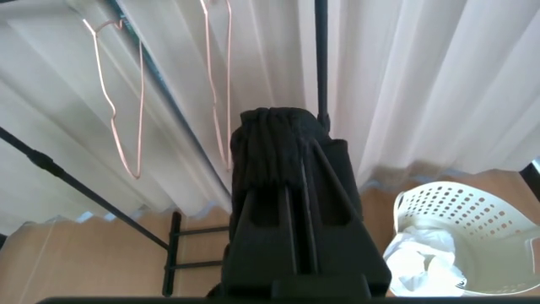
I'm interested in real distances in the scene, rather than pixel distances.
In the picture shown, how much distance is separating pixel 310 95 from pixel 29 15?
67.9 cm

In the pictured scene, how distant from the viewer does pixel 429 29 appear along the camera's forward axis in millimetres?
681

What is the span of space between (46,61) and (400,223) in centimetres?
127.2

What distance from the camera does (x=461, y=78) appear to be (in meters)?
0.806

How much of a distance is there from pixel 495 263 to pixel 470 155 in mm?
454

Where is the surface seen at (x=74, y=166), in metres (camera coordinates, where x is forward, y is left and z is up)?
(1.097, 0.788, -0.057)

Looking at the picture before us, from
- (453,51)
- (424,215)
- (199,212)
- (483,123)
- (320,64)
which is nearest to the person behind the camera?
(320,64)

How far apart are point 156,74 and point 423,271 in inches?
38.32

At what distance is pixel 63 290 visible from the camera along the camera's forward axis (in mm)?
1346

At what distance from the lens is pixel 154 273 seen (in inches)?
52.04

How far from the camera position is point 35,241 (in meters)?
1.537

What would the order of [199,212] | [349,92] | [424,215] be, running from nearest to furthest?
[349,92] < [424,215] < [199,212]

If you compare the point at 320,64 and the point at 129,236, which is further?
the point at 129,236

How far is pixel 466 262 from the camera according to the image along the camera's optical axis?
108.1 centimetres

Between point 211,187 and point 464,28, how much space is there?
39.37 inches

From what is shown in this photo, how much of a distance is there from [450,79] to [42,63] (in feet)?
3.684

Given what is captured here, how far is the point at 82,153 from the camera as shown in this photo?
3.355ft

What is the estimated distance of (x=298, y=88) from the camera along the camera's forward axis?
801mm

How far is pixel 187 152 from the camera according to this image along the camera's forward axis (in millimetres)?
1010

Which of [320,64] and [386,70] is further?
[386,70]

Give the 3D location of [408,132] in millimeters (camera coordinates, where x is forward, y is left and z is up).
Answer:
(995, -506, 74)

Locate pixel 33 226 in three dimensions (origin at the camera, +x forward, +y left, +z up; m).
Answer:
(1.597, 1.394, -0.437)

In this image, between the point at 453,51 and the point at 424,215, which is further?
the point at 424,215
